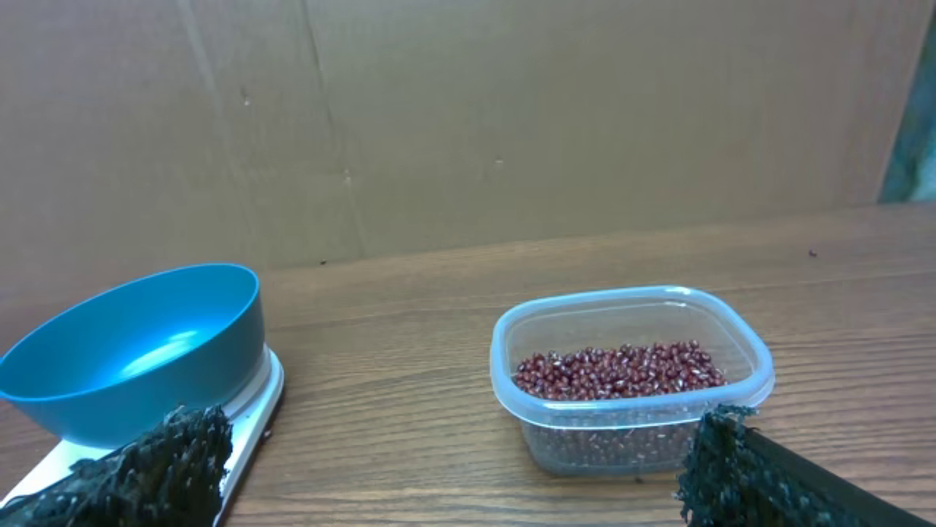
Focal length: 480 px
**Question:** Side of the blue bowl at [154, 346] with respect to the end effector: left or right?
**Answer:** Left.

**Question:** Report the depth value at the white scale at [249, 409]. Report lengths in inches.
**Answer:** 14.2 inches.

**Question:** Sideways, where's the white scale at [249, 409] compared to the fingertips? Report lengths in inches.
**Answer:** Left 6.5 inches.

**Question:** How much does the wrist need to advance for the fingertips to be even with the blue bowl at [154, 346]? Report lengths in inches.
**Answer:** 10.5 inches.

